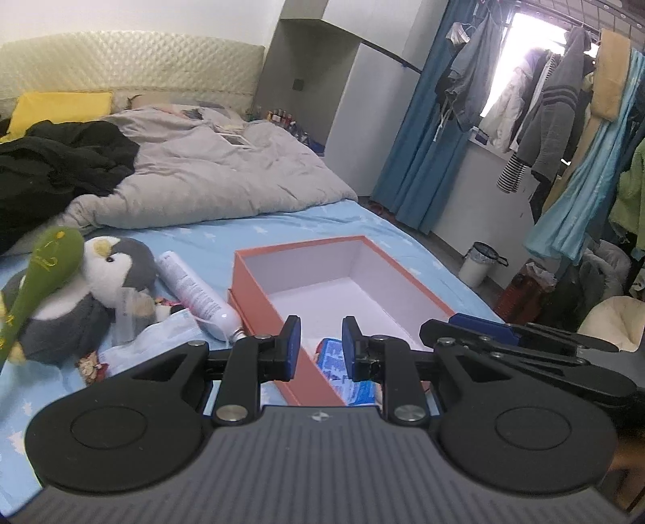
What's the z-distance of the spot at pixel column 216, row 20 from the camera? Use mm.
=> It's 1397 mm away.
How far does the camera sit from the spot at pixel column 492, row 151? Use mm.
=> 1901 mm, roughly.
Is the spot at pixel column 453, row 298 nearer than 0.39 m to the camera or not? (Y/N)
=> N
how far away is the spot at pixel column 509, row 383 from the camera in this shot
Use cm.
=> The depth is 6.3 cm.
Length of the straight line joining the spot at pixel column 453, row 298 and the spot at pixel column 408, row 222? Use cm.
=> Around 173.4 cm.
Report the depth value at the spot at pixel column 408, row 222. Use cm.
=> It's 243.3 cm away.
